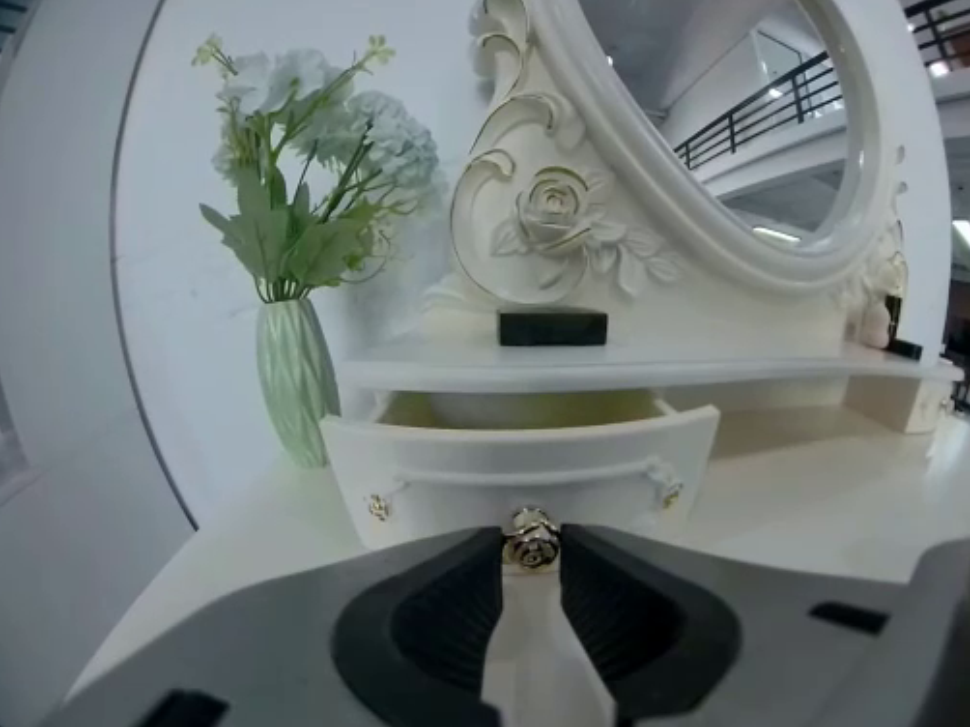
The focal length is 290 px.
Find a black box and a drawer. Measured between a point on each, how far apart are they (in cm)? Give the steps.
Black box: pixel (553, 329), depth ≈ 16.0 cm
Drawer: pixel (524, 465), depth ≈ 10.6 cm
Offset in the image plane ≈ 6.2 cm
Depth offset = 16.0 - 10.6 = 5.4 cm
Total distance = √(offset in the image plane² + depth offset²) = √(6.2² + 5.4²) = 8.2 cm
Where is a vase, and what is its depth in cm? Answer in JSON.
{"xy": [296, 383], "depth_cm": 16.4}
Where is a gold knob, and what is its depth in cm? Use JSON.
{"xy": [528, 540], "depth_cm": 9.8}
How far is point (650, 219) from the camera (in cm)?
22.6
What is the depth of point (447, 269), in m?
0.239
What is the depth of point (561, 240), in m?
0.218
